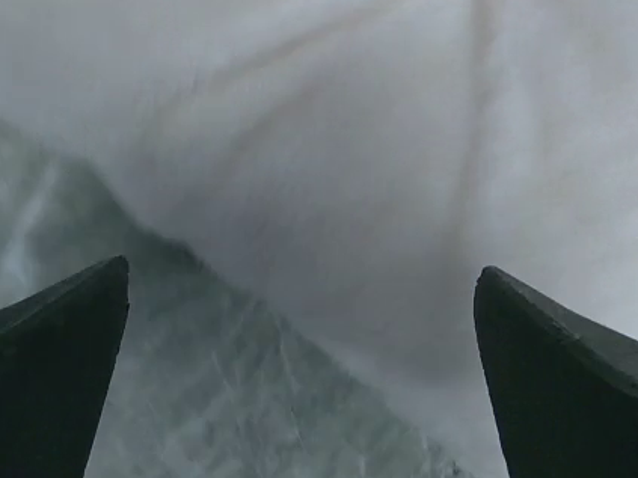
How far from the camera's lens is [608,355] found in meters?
0.09

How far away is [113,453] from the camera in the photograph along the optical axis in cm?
24.7

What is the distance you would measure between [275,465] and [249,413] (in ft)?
0.09

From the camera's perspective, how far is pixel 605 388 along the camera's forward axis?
0.08 metres

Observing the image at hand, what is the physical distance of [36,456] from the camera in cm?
10.5

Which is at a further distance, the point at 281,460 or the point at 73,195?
the point at 281,460

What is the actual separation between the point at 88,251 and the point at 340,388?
132 millimetres

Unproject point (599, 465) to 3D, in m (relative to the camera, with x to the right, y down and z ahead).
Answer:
(0.039, 0.031, 0.083)

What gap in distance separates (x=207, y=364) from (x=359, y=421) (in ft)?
0.27

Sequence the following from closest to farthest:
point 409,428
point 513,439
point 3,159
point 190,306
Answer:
point 513,439, point 3,159, point 190,306, point 409,428

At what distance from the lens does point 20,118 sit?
0.22 metres

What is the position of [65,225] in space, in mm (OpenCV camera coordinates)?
(-100, -5, 232)

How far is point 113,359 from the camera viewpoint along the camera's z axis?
143mm

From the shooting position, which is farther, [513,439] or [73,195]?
[73,195]

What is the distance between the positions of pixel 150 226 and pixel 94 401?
0.410 feet

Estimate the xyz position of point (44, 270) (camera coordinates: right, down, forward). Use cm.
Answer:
(-10.7, 1.2, 23.1)

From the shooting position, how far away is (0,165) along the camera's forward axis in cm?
22.1

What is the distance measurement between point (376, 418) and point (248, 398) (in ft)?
0.22

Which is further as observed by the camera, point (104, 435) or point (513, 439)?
point (104, 435)

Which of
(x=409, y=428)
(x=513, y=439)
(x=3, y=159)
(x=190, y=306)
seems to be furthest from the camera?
(x=409, y=428)

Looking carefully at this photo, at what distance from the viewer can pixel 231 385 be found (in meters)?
0.27

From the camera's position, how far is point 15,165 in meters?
0.22

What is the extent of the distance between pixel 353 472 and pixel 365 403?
0.112ft
